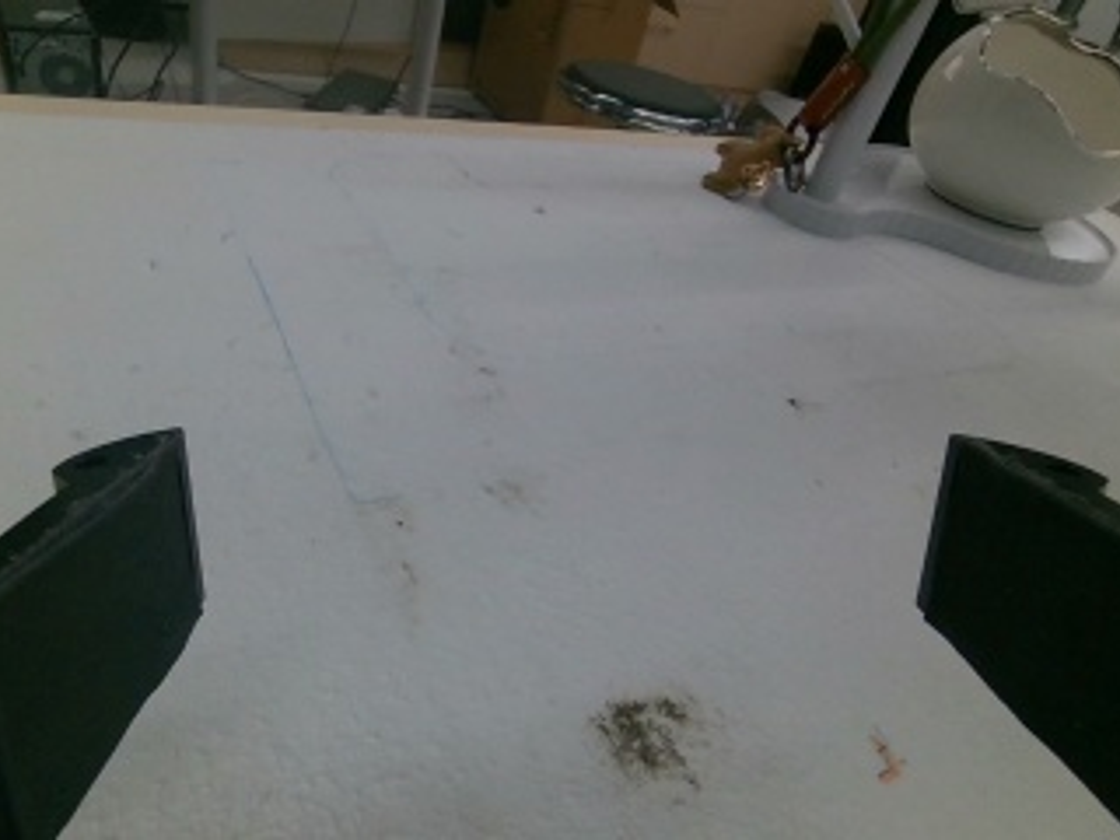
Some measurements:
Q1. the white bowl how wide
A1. 5.0in.

